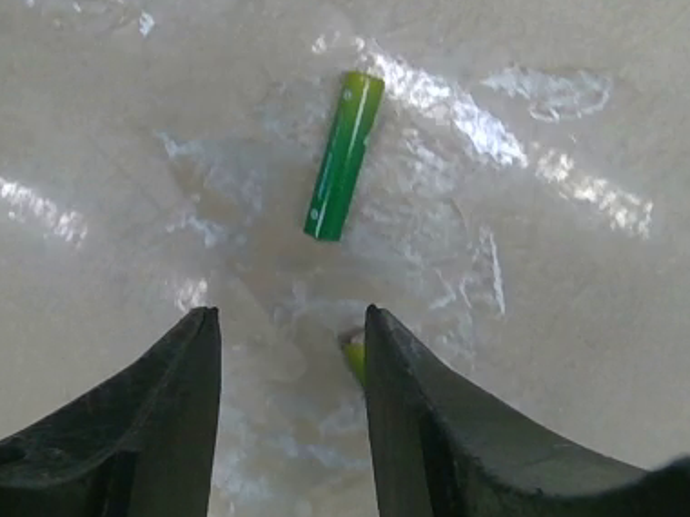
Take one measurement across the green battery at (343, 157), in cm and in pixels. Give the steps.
True size ≈ 4.3 cm
Opposite edges: (321, 240), (366, 76)
Size in pixels = √((366 − 321)² + (240 − 76)²) = 170 px
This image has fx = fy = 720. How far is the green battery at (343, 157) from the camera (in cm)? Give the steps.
Distance = focal length × true size / size in pixels = 720 × 4.3 / 170 = 18.2 cm
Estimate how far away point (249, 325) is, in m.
0.197
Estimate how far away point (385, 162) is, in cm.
18.8
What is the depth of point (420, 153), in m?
0.187
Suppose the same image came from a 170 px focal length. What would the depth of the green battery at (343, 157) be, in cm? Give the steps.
Distance = focal length × true size / size in pixels = 170 × 4.3 / 170 = 4.3 cm
